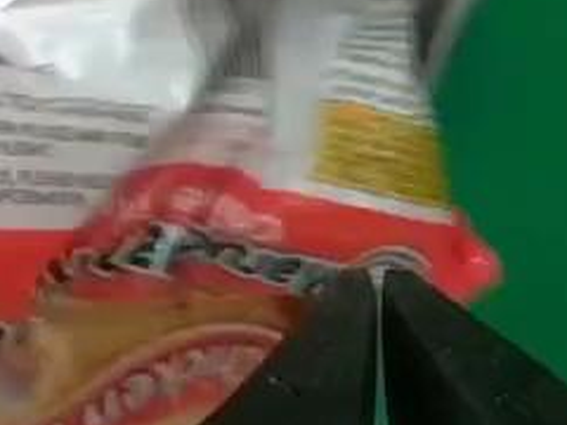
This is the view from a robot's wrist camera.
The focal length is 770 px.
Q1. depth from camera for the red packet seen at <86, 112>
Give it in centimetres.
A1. 10.8 cm

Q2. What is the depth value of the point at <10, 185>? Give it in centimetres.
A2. 10.7 cm

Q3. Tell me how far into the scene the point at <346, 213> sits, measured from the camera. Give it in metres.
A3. 0.119 m

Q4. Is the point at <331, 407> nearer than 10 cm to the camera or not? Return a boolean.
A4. true

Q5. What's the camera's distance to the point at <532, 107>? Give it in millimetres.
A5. 202 mm

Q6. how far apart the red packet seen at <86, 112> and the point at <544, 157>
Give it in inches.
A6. 5.5 in

